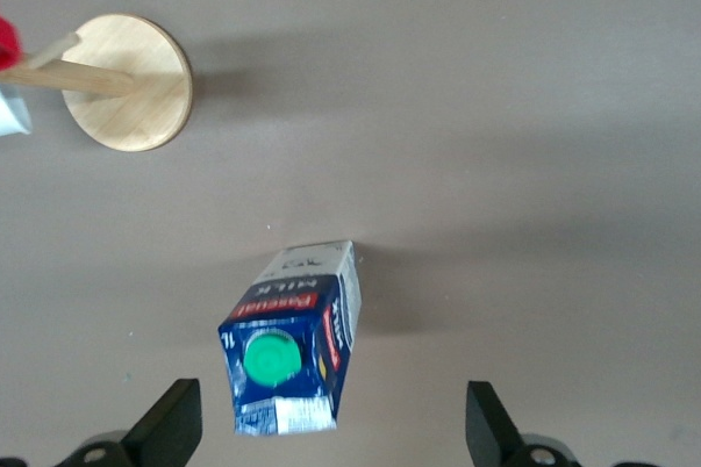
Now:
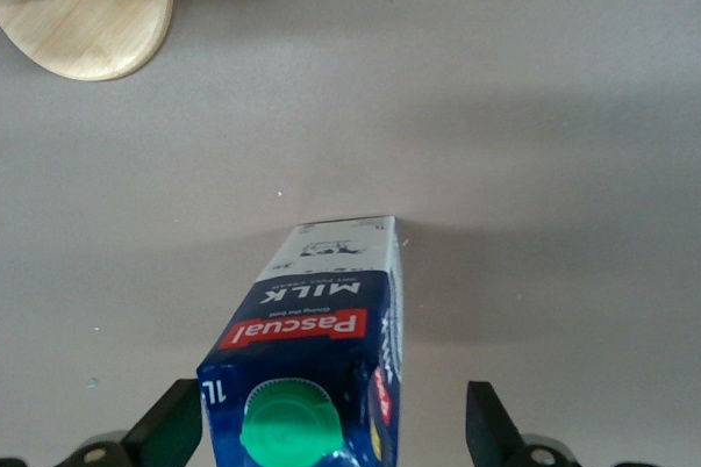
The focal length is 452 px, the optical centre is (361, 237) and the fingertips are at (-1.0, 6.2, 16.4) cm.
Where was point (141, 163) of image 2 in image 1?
[167, 207]
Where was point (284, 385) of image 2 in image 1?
[268, 335]
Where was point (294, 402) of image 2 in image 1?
[274, 343]
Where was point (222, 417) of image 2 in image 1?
[232, 354]
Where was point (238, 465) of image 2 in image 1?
[242, 379]
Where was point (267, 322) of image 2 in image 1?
[258, 303]
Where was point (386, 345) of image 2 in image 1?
[337, 323]
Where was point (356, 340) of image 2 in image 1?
[310, 310]
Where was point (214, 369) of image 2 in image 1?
[228, 326]
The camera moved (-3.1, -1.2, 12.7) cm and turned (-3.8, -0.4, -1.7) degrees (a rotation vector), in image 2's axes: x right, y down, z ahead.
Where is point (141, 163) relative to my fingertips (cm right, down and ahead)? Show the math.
Same point in image 1: (167, 207)
Lens distortion: small
Corrected for the turn = (167, 207) rotated by (3.8, 0.4, 1.7) degrees = (171, 171)
Disparity in x = 171 - 141 = 30 px
Pixels from centre = 171 - 361 = -190 px
Depth = (focal length * move right - pixels from centre * move ahead) / disparity = (452 * (-3.1) - (-190) * 12.7) / 30 = (-1401.2 - (-2413)) / 30 = 1011.8 / 30 = 33.7 cm
Right of the camera ~ -16.6 cm
Down from the camera ~ -5.6 cm
Offset = (right, down, depth) - fingertips = (-16.6, -5.6, 33.7) - (-1.0, 6.2, 16.4) = (-15.6, -11.8, 17.3) cm
Between the fingers? no
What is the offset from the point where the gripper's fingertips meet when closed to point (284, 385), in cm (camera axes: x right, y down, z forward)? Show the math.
Same point in image 1: (268, 335)
Lens distortion: small
Corrected for the turn = (268, 335) rotated by (3.8, 0.4, 1.7) degrees = (270, 301)
Disparity in y = 301 - 385 = -84 px
Pixels from centre = 301 - 237 = 64 px
Depth = (focal length * move down - pixels from centre * move ahead) / disparity = (452 * (-1.2) - 64 * 12.7) / (-84) = (-542.4 - 812.8) / (-84) = -1355.2 / (-84) = 16.1 cm
Right of the camera = (x - centre x) * depth / focal length = (284 - 361) * 16.1 / 452 = -2.7 cm
Down from the camera = (y - centre y) * depth / focal length = (385 - 237) * 16.1 / 452 = 5.3 cm
Offset = (right, down, depth) - fingertips = (-2.7, 5.3, 16.1) - (-1.0, 6.2, 16.4) = (-1.7, -0.9, -0.3) cm
Between the fingers? yes
